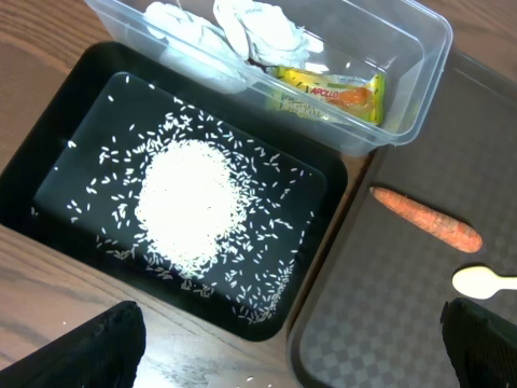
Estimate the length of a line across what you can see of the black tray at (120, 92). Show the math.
Physical size ≈ 27.7 cm
Edge pixels: (37, 123), (314, 254)
Size in pixels = √((314 − 37)² + (254 − 123)²) = 306 px
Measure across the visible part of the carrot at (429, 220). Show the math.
Physical size ≈ 13.8 cm
Edge pixels: (371, 191), (481, 246)
Size in pixels = √((481 − 371)² + (246 − 191)²) = 123 px
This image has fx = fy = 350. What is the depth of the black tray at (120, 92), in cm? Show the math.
Distance = focal length × physical size / size in pixels = 350 × 27.7 / 306 = 31.7 cm
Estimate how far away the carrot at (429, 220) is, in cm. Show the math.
Distance = focal length × physical size / size in pixels = 350 × 13.8 / 123 = 39.3 cm
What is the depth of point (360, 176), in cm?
38.4
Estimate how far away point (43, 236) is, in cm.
31.9
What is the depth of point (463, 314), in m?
0.09
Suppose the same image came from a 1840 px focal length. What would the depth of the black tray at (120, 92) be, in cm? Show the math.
Distance = focal length × physical size / size in pixels = 1840 × 27.7 / 306 = 166.6 cm
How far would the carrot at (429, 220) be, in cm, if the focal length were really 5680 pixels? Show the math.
Distance = focal length × physical size / size in pixels = 5680 × 13.8 / 123 = 637.3 cm
